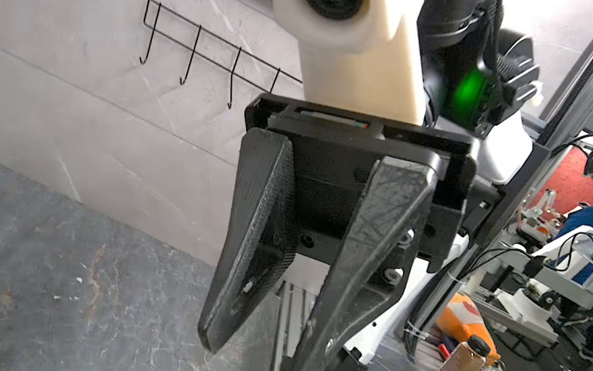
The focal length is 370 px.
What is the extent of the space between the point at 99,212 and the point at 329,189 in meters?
0.678

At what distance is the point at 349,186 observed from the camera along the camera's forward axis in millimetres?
155

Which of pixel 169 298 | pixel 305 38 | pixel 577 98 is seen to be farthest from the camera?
pixel 577 98

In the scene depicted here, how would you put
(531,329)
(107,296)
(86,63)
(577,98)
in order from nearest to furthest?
(107,296), (577,98), (86,63), (531,329)

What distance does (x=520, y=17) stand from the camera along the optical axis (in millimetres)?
644

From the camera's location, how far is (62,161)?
2.473 feet

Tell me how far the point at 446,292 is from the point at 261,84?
528mm

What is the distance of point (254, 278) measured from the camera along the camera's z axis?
149 millimetres

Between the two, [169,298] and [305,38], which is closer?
[305,38]

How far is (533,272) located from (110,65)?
0.878m

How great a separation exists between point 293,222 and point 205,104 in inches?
22.70

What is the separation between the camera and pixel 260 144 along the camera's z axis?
0.151 metres

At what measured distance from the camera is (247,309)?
5.52 inches

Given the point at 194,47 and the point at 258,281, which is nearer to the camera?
the point at 258,281

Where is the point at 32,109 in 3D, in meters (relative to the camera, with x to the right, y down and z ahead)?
(-0.523, -0.137, 0.725)

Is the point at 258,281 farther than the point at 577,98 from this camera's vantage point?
No

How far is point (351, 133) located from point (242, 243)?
6.0cm

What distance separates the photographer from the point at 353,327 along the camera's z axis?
0.456 feet

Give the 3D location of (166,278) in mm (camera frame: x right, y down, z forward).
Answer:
(-231, 154, 632)

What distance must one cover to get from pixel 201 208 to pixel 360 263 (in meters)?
0.679

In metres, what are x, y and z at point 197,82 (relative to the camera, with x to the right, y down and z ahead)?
(-0.184, -0.175, 0.695)

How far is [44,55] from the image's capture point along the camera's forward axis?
2.285ft

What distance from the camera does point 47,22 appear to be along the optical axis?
0.679 metres
